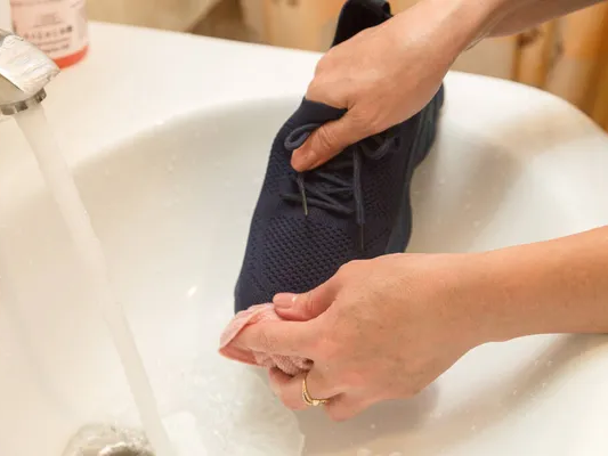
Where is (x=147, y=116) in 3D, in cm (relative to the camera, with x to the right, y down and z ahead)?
(-14, -10, 66)

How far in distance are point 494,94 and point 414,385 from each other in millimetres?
317

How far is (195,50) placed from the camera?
745 mm

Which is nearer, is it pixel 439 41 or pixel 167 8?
pixel 439 41

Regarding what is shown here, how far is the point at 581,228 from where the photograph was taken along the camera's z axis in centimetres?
55

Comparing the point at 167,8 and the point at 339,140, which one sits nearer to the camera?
the point at 339,140

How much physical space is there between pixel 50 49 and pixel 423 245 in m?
0.38

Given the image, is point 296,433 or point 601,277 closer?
point 601,277

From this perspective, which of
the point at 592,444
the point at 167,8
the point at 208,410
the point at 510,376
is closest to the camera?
the point at 592,444

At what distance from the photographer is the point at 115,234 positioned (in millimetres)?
652

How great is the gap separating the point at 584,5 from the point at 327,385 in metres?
0.38

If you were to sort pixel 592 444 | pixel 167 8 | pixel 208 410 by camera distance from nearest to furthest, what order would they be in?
pixel 592 444
pixel 208 410
pixel 167 8

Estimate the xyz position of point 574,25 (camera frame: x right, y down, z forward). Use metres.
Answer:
(0.29, -0.22, 0.81)

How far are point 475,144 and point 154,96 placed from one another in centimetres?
29

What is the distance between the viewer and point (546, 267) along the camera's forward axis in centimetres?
43

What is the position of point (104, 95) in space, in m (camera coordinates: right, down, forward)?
(-0.18, -0.12, 0.67)

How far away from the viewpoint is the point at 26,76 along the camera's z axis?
0.43 m

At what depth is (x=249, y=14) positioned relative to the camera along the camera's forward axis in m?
1.03

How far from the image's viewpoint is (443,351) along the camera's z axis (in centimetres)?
47

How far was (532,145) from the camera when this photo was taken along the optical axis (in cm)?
63

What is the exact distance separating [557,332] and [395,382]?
0.35 ft

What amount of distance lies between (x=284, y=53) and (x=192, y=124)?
136mm

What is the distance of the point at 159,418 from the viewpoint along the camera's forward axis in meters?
0.58
